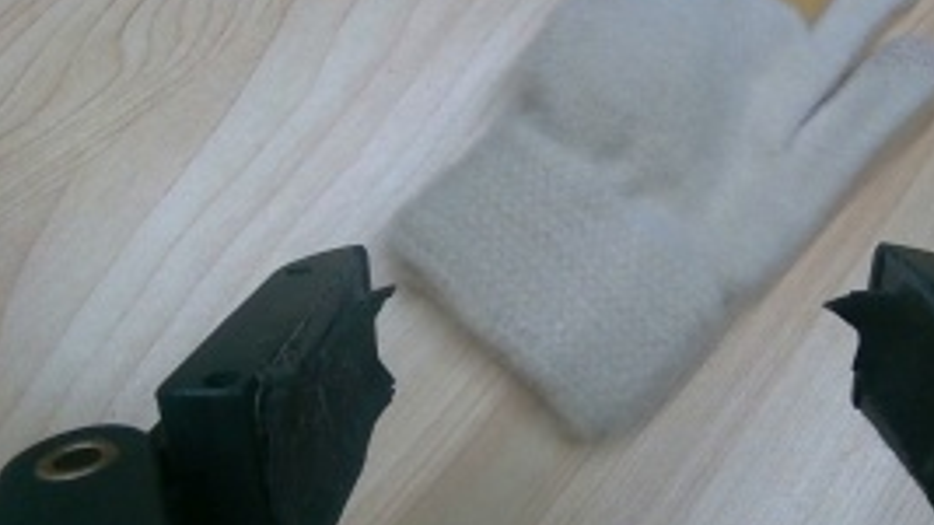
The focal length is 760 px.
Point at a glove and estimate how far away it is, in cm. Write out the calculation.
Pixel: (645, 190)
Edge pixels: (553, 13), (803, 242)
Span in pixels = √((803 − 553)² + (242 − 13)²) = 339 px
Physical span ≈ 9.2 cm
Distance = focal length × physical span ÷ span in pixels = 760 × 9.2 ÷ 339 = 20.6 cm
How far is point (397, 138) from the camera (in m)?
0.210
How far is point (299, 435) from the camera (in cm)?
7.7
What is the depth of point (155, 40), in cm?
21.0
